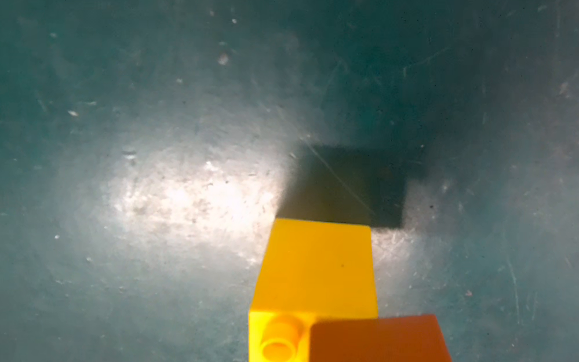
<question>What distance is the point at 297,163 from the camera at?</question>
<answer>0.122 meters</answer>
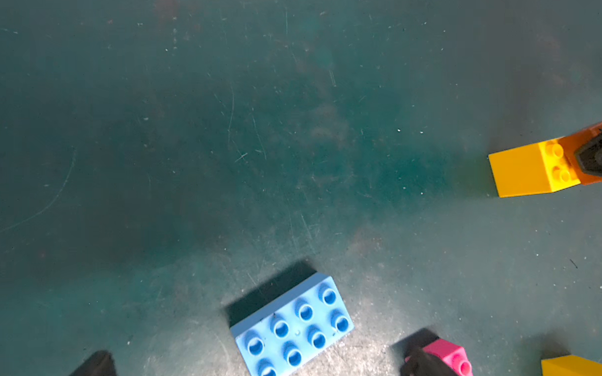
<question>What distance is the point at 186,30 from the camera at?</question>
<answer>0.197 meters</answer>
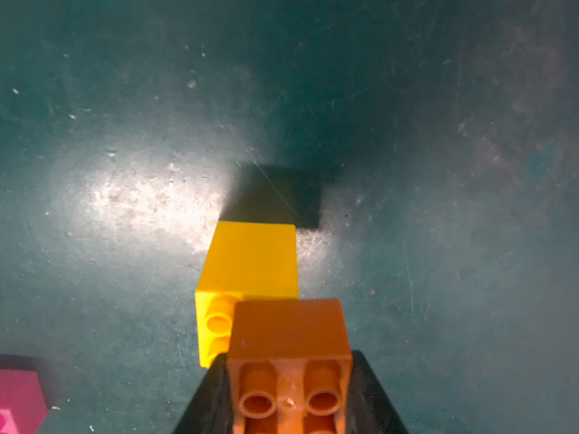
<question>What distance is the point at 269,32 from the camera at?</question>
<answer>0.103 meters</answer>
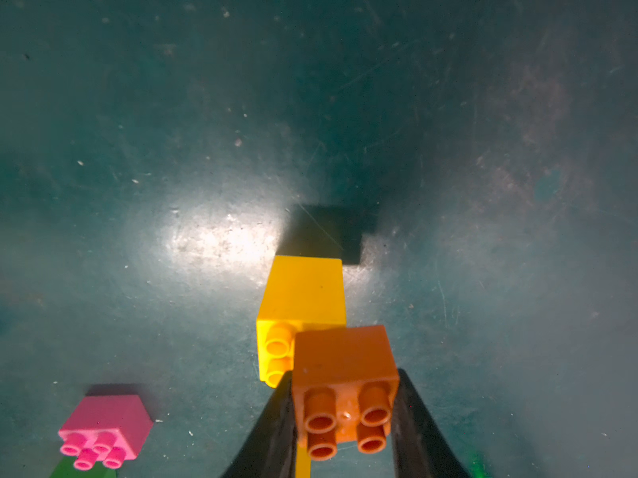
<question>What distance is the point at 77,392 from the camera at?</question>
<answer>0.176 meters</answer>
